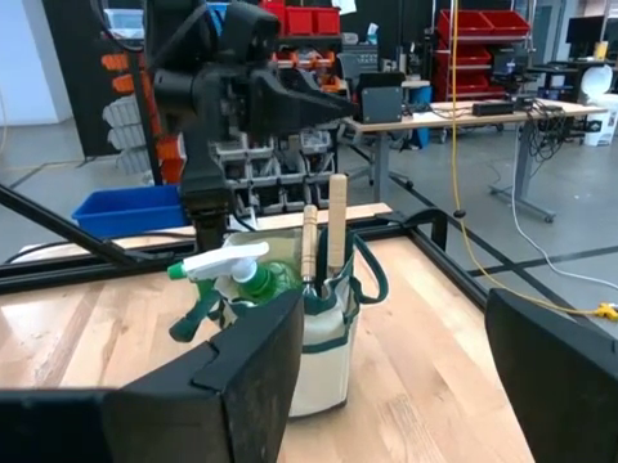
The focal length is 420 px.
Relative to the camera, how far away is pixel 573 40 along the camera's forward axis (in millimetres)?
4798

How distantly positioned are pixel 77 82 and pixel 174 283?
450.8 centimetres

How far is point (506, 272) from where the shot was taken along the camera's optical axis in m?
2.276

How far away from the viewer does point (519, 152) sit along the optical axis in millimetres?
2906

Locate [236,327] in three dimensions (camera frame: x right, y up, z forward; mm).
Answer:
(-14, -19, 82)

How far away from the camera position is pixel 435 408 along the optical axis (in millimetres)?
424

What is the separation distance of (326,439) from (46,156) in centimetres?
511.0

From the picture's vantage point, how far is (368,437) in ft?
1.313

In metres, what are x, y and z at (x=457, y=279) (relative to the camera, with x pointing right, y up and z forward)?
(0.235, -0.076, 0.632)

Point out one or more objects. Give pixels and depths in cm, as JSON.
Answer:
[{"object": "green spray bottle", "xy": [228, 278], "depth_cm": 42.5}]

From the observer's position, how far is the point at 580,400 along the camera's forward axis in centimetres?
6.3

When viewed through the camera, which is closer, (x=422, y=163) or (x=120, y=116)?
(x=120, y=116)

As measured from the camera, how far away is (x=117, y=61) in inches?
99.03

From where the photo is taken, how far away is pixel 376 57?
440.5 cm

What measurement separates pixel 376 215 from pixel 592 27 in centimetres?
562.6

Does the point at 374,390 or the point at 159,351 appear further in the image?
the point at 159,351

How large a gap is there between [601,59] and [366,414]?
5828mm

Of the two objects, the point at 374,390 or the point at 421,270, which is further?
the point at 421,270
